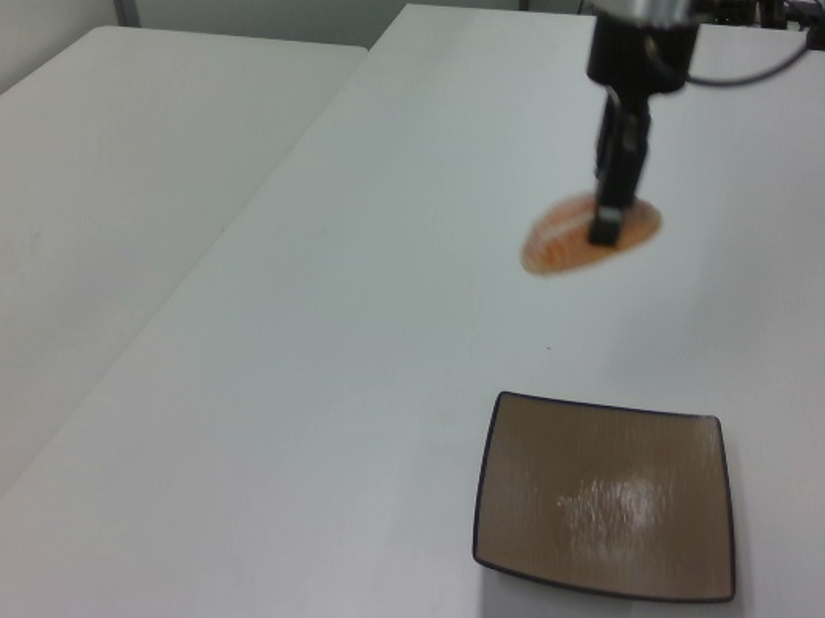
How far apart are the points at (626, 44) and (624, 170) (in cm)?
9.1
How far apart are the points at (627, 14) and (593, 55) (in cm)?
4.9
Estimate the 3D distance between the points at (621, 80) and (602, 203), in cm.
10.0
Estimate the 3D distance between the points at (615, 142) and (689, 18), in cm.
9.8
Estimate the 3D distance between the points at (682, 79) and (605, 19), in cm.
7.2
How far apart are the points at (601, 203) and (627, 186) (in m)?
0.038
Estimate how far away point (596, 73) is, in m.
0.715
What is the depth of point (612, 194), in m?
0.729
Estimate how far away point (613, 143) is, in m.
0.694
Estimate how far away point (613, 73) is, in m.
0.703
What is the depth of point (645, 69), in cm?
69.3
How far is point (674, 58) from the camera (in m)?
0.691
